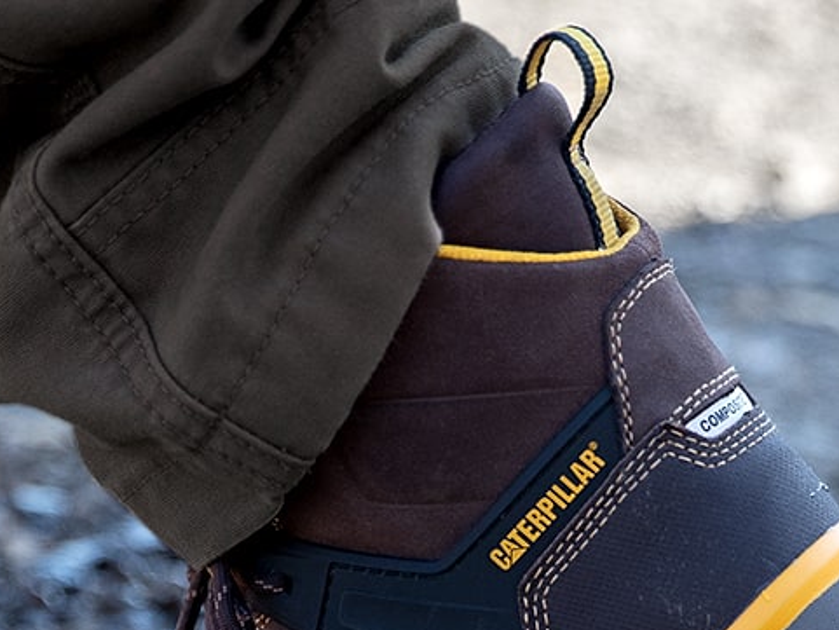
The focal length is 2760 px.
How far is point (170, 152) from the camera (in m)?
0.754
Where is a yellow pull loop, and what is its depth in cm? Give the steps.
Location: (583, 119)
Edge pixels: (564, 27), (606, 248)
Apparent size = √((606 − 564)² + (248 − 27)²) = 225 px
Actual size ≈ 6.4 cm
Distance = focal length × actual size / apparent size = 2760 × 6.4 / 225 = 78.5 cm
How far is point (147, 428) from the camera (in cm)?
76.0
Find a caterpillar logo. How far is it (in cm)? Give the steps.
Location: (548, 508)
Edge pixels: (496, 566), (599, 454)
Apparent size = √((599 − 496)² + (566 − 454)²) = 152 px
Actual size ≈ 4.3 cm
Distance = focal length × actual size / apparent size = 2760 × 4.3 / 152 = 78.1 cm
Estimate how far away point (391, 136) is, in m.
0.754
